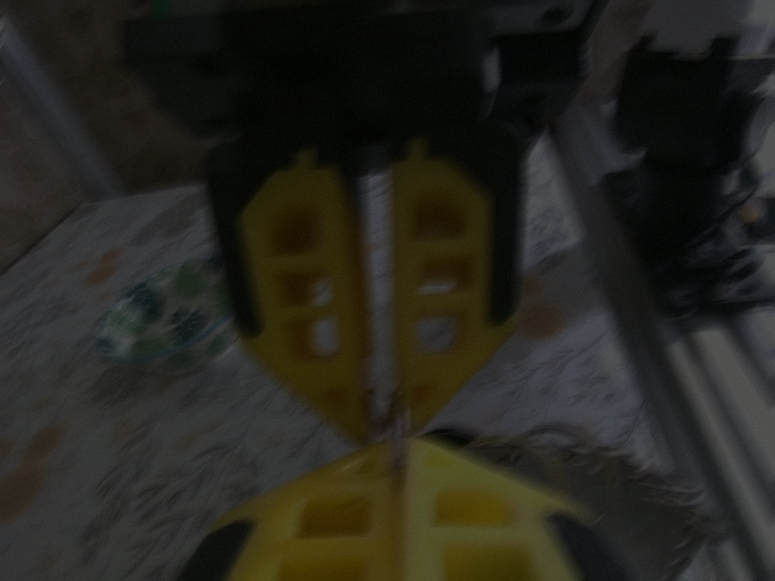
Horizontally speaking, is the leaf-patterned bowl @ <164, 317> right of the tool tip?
No

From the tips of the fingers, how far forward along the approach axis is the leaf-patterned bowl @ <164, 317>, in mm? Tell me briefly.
297 mm.

